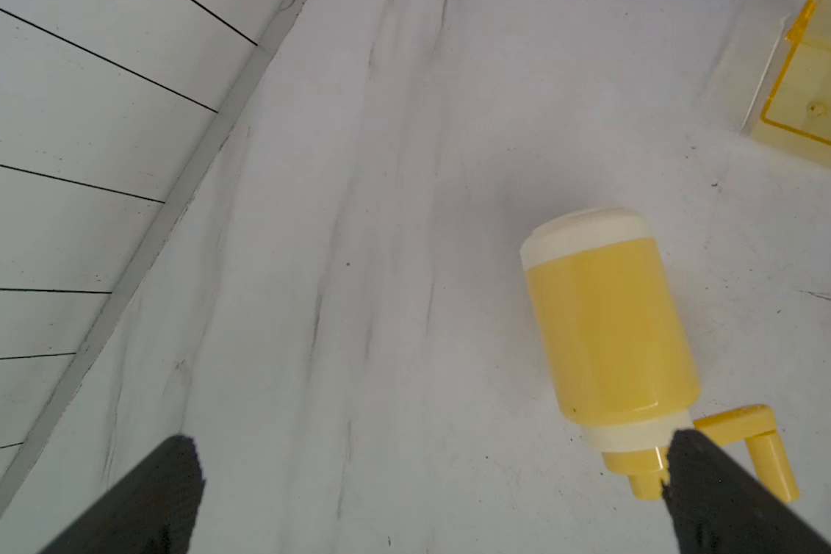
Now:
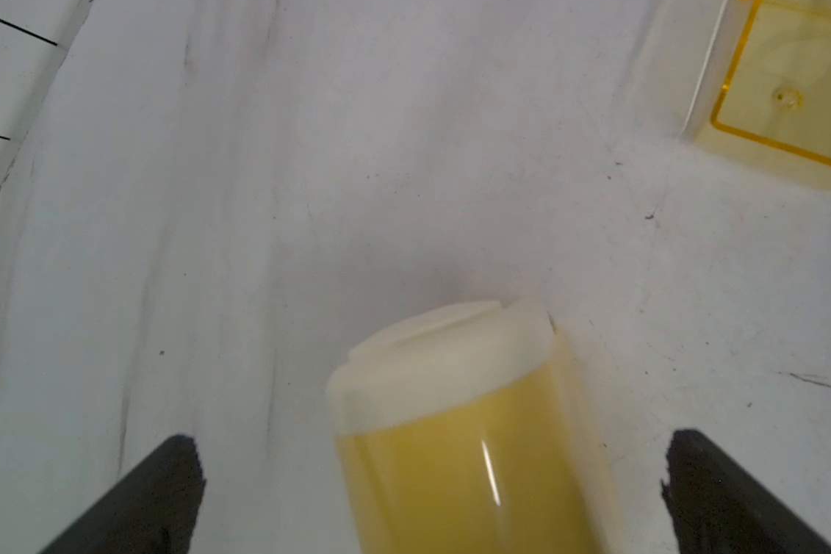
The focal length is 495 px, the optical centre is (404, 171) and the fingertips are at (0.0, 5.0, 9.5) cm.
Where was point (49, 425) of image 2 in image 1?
[258, 313]
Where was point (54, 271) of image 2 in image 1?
[261, 206]
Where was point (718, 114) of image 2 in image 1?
[765, 114]
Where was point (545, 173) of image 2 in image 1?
[640, 151]
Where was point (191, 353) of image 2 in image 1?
[370, 266]
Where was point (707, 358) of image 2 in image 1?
[750, 280]
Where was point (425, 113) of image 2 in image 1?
[553, 106]
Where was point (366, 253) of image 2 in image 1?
[505, 200]
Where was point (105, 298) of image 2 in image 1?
[303, 226]
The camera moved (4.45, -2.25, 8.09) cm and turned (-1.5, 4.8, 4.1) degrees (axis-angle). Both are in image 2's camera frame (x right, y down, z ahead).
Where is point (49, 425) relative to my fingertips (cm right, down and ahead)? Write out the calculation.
Same point in image 1: (258, 313)
Lens distortion: small
Corrected for the turn = (258, 313) rotated by (1.5, -4.8, -4.1) degrees = (223, 315)
Disparity in x = 223 − 49 = 174 px
Pixels from centre = 223 − 404 = -181 px
Depth = (focal length × move right − pixels from centre × move ahead) ÷ disparity = (495 × 4.45 − (-181) × 8.09) ÷ 174 = (2202.75 − (-1464.29)) ÷ 174 = 3667.04 ÷ 174 = 21.1 cm
Right of the camera ≈ -15.3 cm
Down from the camera ≈ 10.1 cm
From the fingertips = (right, down, depth) − fingertips = (-15.3, 10.1, 21.1) − (0.0, 5.0, 9.5) = (-15.3, 5.1, 11.6) cm
Is that point where the fingertips would close? no
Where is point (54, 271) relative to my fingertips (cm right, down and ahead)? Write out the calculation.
Same point in image 1: (261, 206)
Lens distortion: small
Corrected for the turn = (261, 206) rotated by (1.5, -4.8, -4.1) degrees = (218, 206)
Disparity in x = 218 − 54 = 164 px
Pixels from centre = 218 − 404 = -186 px
Depth = (focal length × move right − pixels from centre × move ahead) ÷ disparity = (495 × 4.45 − (-186) × 8.09) ÷ 164 = (2202.75 − (-1504.74)) ÷ 164 = 3707.49 ÷ 164 = 22.6 cm
Right of the camera ≈ -16.1 cm
Down from the camera ≈ 4.3 cm
From the fingertips = (right, down, depth) − fingertips = (-16.1, 4.3, 22.6) − (0.0, 5.0, 9.5) = (-16.1, -0.7, 13.1) cm
Is that point where the fingertips would close? no
